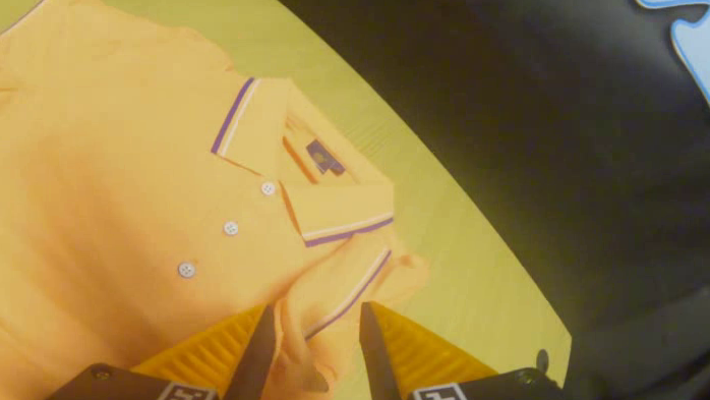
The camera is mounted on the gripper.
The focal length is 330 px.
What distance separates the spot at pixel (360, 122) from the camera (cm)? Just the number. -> 35.8
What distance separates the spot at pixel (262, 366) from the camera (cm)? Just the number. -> 10.8
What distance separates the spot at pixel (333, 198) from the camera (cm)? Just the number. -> 25.1
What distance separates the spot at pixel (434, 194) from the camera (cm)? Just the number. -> 38.3
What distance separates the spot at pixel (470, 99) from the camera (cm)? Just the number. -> 38.3
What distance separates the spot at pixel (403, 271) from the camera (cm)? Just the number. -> 24.4
